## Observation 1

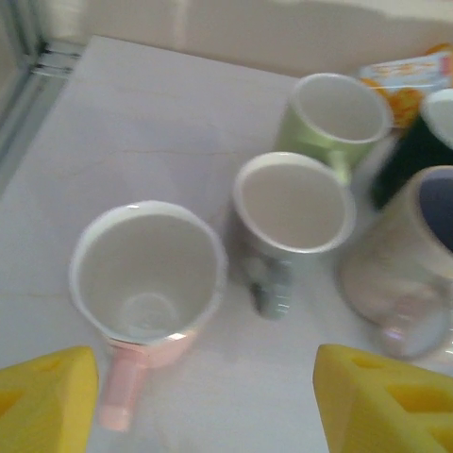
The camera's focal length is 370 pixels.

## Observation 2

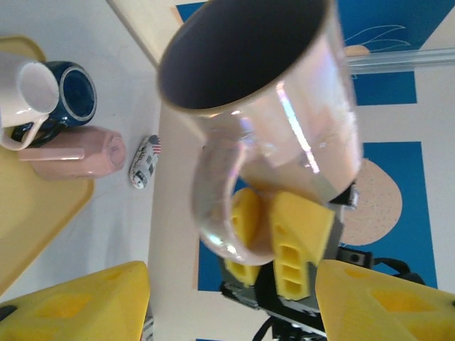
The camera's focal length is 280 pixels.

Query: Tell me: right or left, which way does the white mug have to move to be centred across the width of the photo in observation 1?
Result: right
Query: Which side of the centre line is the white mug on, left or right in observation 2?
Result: left
